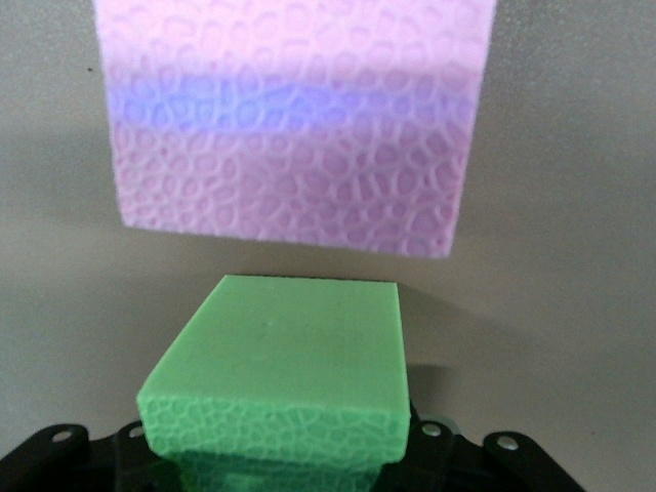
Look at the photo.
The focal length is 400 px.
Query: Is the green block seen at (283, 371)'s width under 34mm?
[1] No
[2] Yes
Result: [1] No
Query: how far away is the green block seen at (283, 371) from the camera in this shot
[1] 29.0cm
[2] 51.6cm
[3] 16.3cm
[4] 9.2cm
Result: [4] 9.2cm
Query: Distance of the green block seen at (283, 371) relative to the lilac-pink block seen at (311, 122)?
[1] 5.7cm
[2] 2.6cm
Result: [1] 5.7cm
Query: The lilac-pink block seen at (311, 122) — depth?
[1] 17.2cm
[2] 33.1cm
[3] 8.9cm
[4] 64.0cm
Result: [3] 8.9cm
